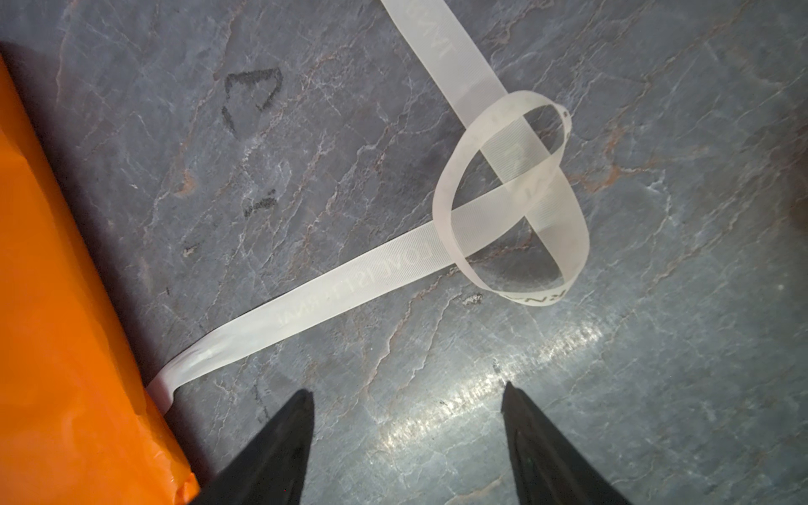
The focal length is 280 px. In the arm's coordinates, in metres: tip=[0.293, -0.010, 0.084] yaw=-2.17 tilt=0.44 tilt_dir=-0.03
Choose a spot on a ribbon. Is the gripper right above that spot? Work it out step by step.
Ribbon: pixel (534, 195)
Where the gripper would land: (436, 323)
Offset right in the picture ≈ 0.050 m
Offset up in the picture ≈ 0.068 m
Picture right, in the arm's axes = (cos(yaw), sin(yaw)) = (cos(-2.17), sin(-2.17)) = (-0.564, -0.826)
Picture up, in the arm's axes = (-sin(yaw), cos(yaw)) = (0.826, -0.564)
Move = offset right × picture right + offset up × picture up = 0.050 × (-0.564, -0.826) + 0.068 × (0.826, -0.564) = (0.028, -0.080) m
Goal = tip + move = (0.293, -0.010) + (0.028, -0.080) = (0.321, -0.090) m
Length of the move = √(0.028² + (-0.080)²) = 0.085 m
Lined up (within 0.02 m)? 0.085 ≥ 0.02, so no
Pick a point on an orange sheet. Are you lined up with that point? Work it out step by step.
Orange sheet: pixel (88, 444)
Where the gripper would land: (436, 323)
Offset right in the picture ≈ -0.249 m
Offset up in the picture ≈ -0.098 m
Picture right, in the arm's axes = (cos(yaw), sin(yaw)) = (cos(-2.17), sin(-2.17)) = (-0.564, -0.826)
Picture up, in the arm's axes = (-sin(yaw), cos(yaw)) = (0.826, -0.564)
Move = offset right × picture right + offset up × picture up = -0.249 × (-0.564, -0.826) + (-0.098) × (0.826, -0.564) = (0.059, 0.261) m
Goal = tip + move = (0.293, -0.010) + (0.059, 0.261) = (0.352, 0.251) m
Length of the move = √(0.059² + 0.261²) = 0.268 m
Lined up (within 0.02 m)? 0.268 ≥ 0.02, so no
